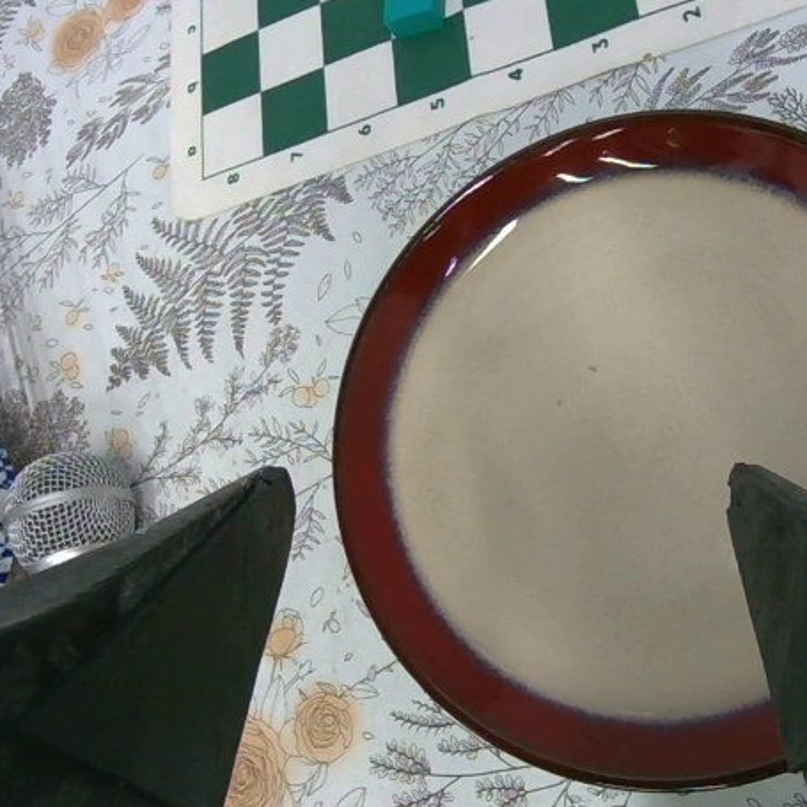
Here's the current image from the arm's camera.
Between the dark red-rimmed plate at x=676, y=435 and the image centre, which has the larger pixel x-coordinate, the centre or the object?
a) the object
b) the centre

a) the object

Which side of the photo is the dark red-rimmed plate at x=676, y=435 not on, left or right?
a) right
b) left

b) left

